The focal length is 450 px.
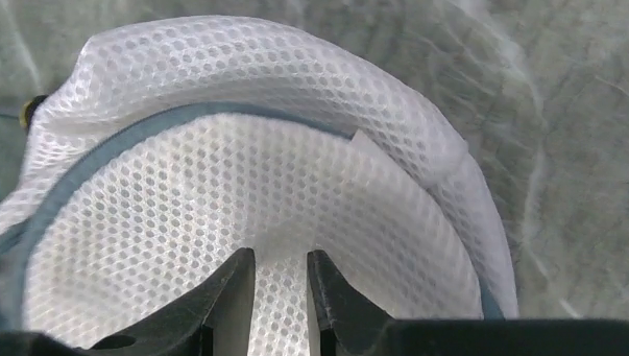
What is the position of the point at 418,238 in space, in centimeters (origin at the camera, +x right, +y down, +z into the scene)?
(3.0, 1.8, 13.1)

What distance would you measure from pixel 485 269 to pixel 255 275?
0.233 feet

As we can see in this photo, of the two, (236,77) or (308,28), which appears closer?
(236,77)

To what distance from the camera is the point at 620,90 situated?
5.16 inches

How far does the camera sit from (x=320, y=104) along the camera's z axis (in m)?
0.13

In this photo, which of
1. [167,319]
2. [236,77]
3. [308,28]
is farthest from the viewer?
[308,28]

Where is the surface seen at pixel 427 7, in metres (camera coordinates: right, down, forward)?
(0.035, -0.054, 0.147)

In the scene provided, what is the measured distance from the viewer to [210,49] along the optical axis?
0.429 feet

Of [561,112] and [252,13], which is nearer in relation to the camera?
[561,112]

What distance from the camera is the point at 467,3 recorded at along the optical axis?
0.14 m

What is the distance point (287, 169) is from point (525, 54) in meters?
0.08

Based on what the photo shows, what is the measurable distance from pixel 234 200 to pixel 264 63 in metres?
0.04

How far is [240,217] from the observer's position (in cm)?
14.5

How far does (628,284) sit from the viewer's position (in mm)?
137

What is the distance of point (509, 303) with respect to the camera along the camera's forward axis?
0.14 metres

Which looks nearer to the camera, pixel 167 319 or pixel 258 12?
pixel 167 319

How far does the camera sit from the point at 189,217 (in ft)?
0.48

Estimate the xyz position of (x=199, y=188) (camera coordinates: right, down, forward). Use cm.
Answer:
(-3.7, 0.3, 14.2)

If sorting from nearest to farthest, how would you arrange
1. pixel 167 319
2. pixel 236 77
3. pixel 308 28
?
pixel 167 319 < pixel 236 77 < pixel 308 28

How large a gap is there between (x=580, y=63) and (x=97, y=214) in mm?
155

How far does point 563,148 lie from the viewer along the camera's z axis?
138 mm

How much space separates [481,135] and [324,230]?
0.06m

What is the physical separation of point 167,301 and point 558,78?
0.14m
